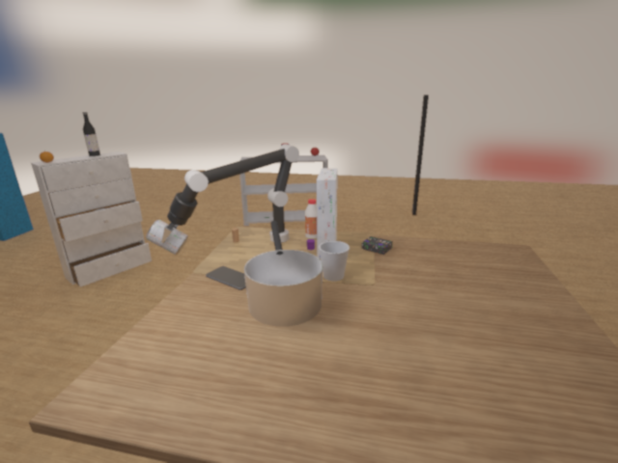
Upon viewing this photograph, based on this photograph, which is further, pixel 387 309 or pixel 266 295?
pixel 387 309

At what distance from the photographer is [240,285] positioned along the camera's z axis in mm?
1031

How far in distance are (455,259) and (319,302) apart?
0.547 m

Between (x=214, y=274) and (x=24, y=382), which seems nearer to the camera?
(x=214, y=274)

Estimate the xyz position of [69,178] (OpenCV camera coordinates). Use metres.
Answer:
(-1.602, -0.351, 2.380)

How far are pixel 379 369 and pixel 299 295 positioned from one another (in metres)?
0.240

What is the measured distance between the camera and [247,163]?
44.84 inches

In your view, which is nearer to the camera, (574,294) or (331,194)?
(331,194)

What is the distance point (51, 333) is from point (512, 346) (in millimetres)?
2325

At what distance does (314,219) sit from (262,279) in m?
0.415

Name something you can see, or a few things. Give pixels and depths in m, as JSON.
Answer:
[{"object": "box", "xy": [377, 245], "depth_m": 1.232}, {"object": "bottle", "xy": [311, 219], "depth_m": 1.341}, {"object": "phone", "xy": [228, 277], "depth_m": 1.074}, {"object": "can", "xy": [171, 241], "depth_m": 1.123}]

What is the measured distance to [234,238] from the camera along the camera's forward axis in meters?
1.335

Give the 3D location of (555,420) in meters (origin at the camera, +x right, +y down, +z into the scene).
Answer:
(0.423, 0.324, 0.611)

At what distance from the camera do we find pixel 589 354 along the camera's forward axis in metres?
0.760

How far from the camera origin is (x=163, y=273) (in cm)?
270.5

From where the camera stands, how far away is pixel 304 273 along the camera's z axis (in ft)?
3.308

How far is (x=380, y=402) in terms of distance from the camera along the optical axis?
65.0cm

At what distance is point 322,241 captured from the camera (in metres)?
1.179
